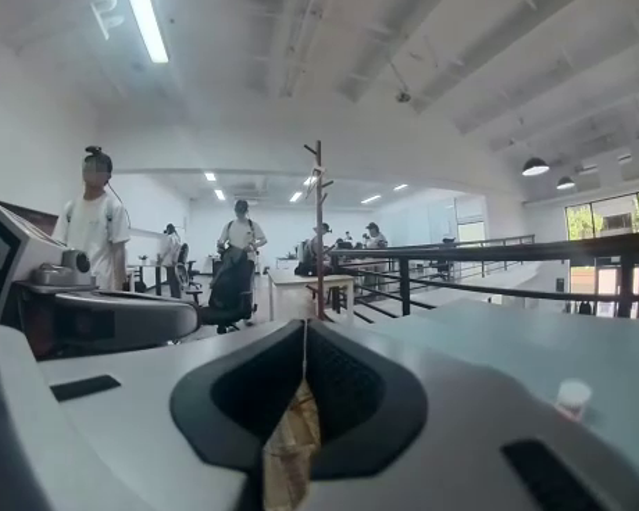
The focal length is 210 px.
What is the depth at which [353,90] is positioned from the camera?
2.884 metres

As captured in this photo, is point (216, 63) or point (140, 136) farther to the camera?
point (140, 136)

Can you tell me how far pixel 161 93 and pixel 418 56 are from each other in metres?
3.923

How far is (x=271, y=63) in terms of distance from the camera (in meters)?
1.982

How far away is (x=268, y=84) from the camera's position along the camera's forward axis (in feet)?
7.800

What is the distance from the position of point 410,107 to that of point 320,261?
4.081m

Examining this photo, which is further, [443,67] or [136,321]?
[443,67]

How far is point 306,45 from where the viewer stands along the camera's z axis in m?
1.683

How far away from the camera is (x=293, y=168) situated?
3006 mm

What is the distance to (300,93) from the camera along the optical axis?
278.2 cm

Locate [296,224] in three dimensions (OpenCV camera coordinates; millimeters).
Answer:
(-627, -847, 5668)

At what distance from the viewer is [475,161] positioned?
4.075 metres

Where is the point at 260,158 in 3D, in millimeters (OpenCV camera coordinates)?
(-881, -1419, 2824)

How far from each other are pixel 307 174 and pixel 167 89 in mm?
2572

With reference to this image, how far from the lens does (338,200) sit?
5102 millimetres

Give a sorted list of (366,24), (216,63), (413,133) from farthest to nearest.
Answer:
(413,133) > (216,63) > (366,24)

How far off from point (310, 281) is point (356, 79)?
3134 millimetres

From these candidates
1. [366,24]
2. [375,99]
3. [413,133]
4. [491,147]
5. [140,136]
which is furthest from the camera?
[491,147]

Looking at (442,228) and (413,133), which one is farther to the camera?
(442,228)

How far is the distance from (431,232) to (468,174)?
1.719 meters

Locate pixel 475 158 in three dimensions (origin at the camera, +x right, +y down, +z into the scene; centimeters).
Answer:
(380.3, -215.3, 405.8)

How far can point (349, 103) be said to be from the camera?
3040mm

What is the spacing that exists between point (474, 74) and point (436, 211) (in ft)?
11.042
